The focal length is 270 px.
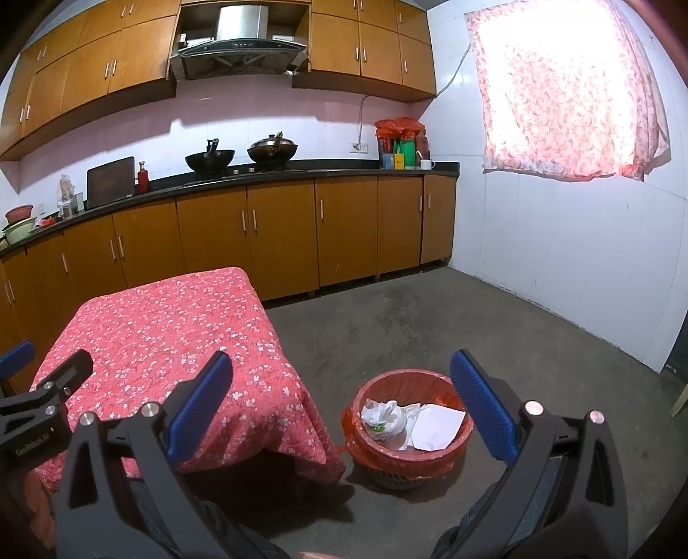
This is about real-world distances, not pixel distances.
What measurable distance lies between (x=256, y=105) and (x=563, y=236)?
221.7 cm

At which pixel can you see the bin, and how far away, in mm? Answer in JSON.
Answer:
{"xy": [411, 430], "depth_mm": 497}

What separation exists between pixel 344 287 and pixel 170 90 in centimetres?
183.7

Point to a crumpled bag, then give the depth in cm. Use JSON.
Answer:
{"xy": [383, 419], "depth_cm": 49.4}

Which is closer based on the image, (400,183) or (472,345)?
(472,345)

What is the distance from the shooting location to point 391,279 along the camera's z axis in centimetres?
186.5

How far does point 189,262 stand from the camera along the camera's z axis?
121.1 centimetres

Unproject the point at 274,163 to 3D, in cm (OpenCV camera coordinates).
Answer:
(-41.9, -71.9, 147.1)

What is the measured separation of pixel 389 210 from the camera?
1.653m

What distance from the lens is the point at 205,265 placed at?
1.257m

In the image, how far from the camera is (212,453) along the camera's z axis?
0.263m

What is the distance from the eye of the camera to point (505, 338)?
44.75 inches

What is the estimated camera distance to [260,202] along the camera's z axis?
1.288 m

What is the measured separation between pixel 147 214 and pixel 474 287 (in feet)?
6.759

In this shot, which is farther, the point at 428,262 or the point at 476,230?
the point at 428,262

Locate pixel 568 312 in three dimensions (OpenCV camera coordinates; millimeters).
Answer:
(1400, 196, 1177)

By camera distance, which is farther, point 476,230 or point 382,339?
point 476,230

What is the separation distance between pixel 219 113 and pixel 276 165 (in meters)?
0.655

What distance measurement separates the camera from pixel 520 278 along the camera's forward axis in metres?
1.501
